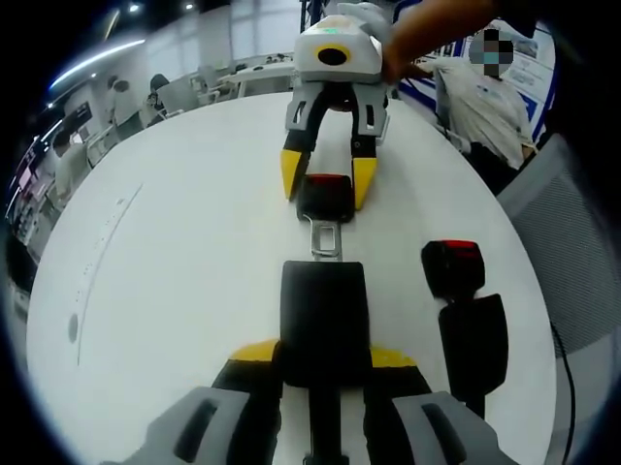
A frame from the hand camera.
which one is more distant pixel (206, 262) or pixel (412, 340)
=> Pixel (206, 262)
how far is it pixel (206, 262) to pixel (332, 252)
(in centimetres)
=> Approximately 10.8 centimetres
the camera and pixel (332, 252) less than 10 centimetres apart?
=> No
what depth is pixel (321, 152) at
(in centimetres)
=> Approximately 25.7 centimetres
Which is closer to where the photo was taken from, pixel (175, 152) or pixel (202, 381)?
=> Pixel (202, 381)
